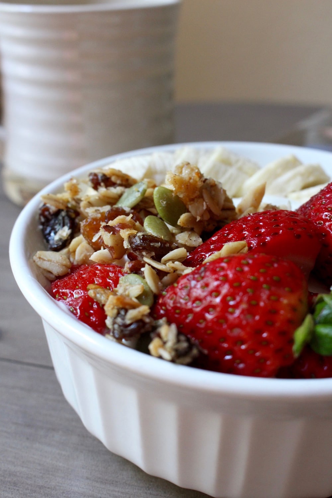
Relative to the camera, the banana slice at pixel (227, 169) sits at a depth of 275 mm.
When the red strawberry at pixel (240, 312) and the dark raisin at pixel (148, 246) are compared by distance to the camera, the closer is the red strawberry.
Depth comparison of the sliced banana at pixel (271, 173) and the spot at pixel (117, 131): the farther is the spot at pixel (117, 131).
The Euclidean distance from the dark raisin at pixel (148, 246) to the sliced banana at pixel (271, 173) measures 88 mm.
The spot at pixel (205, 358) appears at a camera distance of 180 mm.
